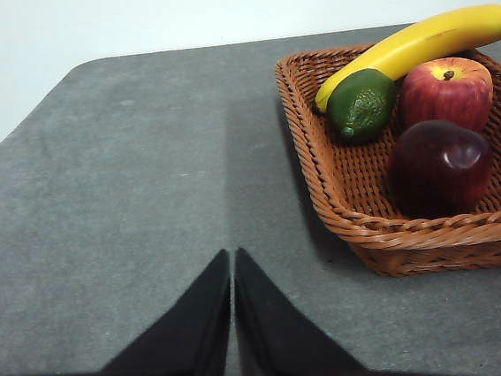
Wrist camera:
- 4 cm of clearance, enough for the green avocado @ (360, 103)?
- No.
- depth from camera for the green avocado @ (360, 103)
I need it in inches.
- About 13 in.
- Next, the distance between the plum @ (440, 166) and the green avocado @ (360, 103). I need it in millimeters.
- About 109 mm.
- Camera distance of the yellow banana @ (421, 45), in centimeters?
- About 38 cm.
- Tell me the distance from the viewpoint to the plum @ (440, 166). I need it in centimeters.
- About 24 cm.
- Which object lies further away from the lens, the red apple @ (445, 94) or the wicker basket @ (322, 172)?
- The red apple.
